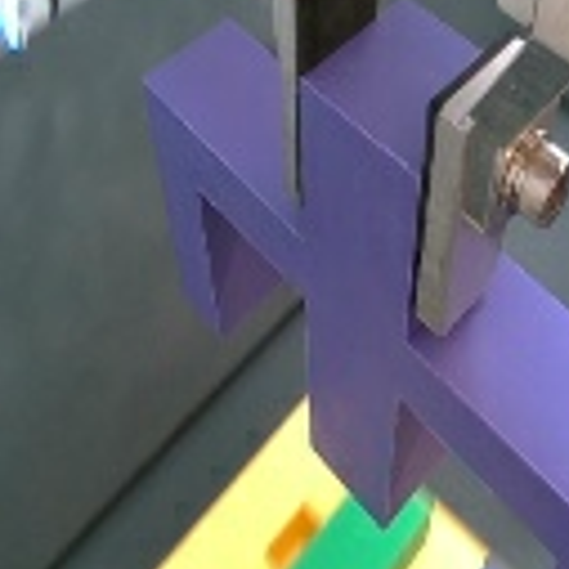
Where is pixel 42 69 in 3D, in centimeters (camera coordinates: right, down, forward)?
(-14.5, -9.7, 44.5)

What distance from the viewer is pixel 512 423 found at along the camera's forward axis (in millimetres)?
139

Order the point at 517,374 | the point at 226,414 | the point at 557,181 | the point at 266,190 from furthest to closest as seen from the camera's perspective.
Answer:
the point at 226,414, the point at 266,190, the point at 517,374, the point at 557,181

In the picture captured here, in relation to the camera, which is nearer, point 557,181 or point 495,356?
point 557,181

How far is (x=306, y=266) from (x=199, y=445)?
0.32 metres

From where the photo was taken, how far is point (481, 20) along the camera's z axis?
2.050ft

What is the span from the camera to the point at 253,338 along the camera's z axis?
50.4 cm

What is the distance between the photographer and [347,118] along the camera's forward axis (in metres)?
0.14

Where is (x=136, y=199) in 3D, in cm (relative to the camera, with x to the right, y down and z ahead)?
(-9.5, -4.0, 46.8)

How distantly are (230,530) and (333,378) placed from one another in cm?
21.5

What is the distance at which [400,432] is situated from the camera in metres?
0.18

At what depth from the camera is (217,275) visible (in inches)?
8.93

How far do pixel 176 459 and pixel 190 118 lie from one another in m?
0.31

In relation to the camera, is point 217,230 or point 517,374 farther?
point 217,230

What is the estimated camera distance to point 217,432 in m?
0.48

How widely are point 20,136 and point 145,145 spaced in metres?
0.08

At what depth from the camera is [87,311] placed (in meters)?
0.45

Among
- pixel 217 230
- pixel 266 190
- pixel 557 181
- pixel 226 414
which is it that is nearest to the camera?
pixel 557 181

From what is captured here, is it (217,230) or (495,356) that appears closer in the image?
(495,356)

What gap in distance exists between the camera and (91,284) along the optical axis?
450 millimetres

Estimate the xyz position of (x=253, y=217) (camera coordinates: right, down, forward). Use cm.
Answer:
(-0.8, -1.3, 18.3)

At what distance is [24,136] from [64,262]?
0.06 metres

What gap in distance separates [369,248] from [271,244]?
0.04 meters
